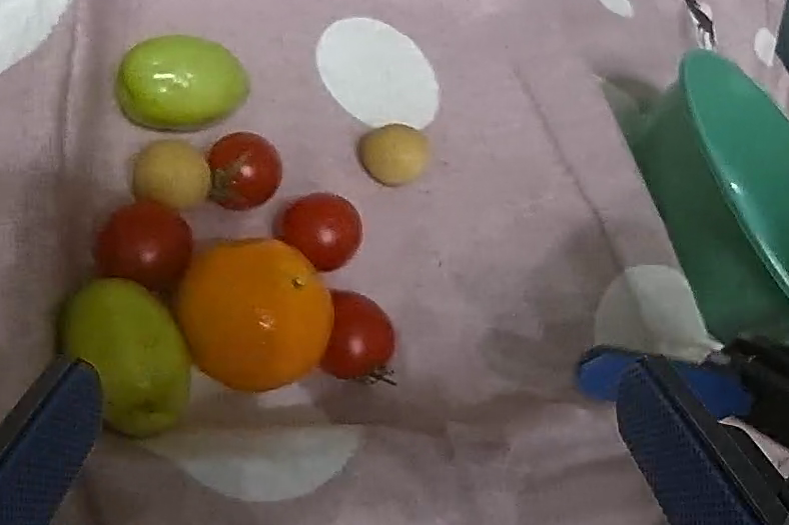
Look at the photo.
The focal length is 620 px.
Q: If you stood behind the lens, would the small tan fruit near (393,153) be on your right compared to the orange near (254,311)?
A: Yes.
Q: If you trim the photo inward from its left edge, which gets cut off first, the darker tomato near (243,162) or the small tan fruit near (393,153)?
A: The darker tomato.
Q: Which way should the green bowl near (788,298) be pushed to move it toward the middle of the photo, right or left?
A: Left.
Q: If the robot kept only the left half of the image, would the part of the green bowl near (788,298) still be visible?
A: No.
Q: Rotate this image 180 degrees: would the small tan fruit near (393,153) then appear lower than the orange near (254,311)?
A: Yes.
Q: For a time-of-flight sensor at the lens, would the orange near (254,311) or the small tan fruit near (393,153) return its echo earlier? Answer the small tan fruit near (393,153) or the orange near (254,311).
A: The orange.
